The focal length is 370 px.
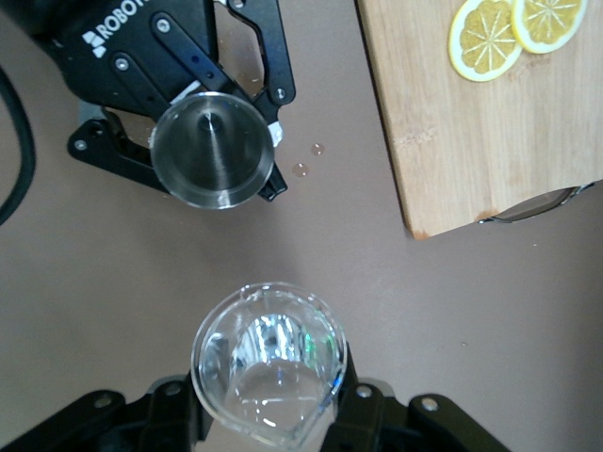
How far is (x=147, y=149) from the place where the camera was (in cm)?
17.5

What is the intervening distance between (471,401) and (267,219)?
0.355m

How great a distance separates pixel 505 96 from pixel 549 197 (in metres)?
0.121

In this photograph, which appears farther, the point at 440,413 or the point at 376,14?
the point at 376,14

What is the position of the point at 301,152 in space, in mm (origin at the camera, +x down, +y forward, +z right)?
(-62, 299, -2)

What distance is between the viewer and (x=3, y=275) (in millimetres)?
313

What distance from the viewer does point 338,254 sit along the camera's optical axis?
1.123 ft

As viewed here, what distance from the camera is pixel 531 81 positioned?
279 mm

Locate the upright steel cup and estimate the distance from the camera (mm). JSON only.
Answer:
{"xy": [213, 149], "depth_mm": 144}

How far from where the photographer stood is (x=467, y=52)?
0.262 meters

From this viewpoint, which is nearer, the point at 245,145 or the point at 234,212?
the point at 245,145

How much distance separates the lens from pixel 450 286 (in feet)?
1.225

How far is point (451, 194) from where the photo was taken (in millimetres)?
311

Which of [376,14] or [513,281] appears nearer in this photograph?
[376,14]

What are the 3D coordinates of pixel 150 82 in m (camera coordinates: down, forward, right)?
(-0.059, 0.147, -0.062)

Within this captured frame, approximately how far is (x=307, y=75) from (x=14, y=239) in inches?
10.84

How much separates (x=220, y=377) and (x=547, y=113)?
0.313 metres

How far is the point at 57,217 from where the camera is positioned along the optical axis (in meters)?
0.298
